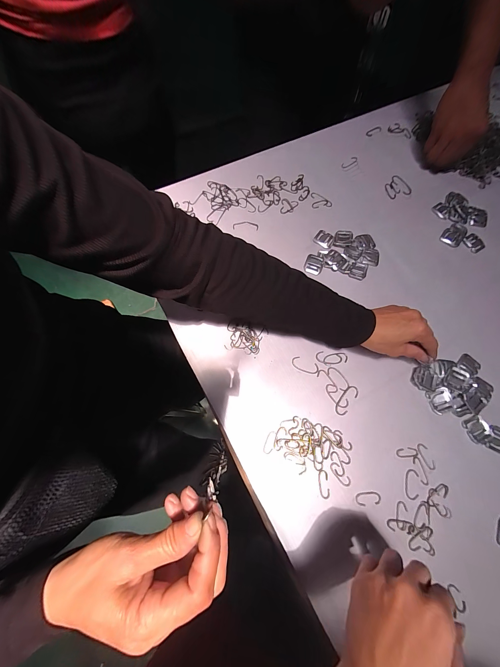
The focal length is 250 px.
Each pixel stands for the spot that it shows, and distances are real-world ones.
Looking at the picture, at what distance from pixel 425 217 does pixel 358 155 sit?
7.49 inches

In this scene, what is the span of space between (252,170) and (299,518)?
0.594 meters

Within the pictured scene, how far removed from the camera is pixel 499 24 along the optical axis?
38.2cm

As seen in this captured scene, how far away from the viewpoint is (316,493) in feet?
1.086

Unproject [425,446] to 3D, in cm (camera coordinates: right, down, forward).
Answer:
(24.5, 15.8, 35.5)

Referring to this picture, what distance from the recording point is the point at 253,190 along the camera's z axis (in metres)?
0.487

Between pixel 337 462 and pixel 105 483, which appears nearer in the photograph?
pixel 105 483

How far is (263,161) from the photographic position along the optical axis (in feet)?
1.716

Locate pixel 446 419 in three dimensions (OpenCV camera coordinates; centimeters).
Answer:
(28.5, 12.4, 36.8)

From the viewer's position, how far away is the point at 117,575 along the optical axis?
16.3cm

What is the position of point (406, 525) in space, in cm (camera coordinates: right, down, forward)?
(19.9, 24.4, 32.3)

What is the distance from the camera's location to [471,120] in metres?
0.444

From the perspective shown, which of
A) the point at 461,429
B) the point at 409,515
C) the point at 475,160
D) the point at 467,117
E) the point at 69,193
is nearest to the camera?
the point at 69,193

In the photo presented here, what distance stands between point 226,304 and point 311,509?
0.922 feet

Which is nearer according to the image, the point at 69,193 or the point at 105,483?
the point at 69,193

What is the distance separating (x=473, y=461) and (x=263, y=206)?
51.9cm

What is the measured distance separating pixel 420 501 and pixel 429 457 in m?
0.057

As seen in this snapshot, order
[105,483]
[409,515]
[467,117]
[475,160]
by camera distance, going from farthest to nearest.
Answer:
[475,160] → [467,117] → [409,515] → [105,483]

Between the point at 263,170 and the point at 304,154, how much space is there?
10.3 cm

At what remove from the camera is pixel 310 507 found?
32.6 centimetres

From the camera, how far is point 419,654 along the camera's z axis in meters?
0.172

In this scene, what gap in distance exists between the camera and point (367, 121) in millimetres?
572
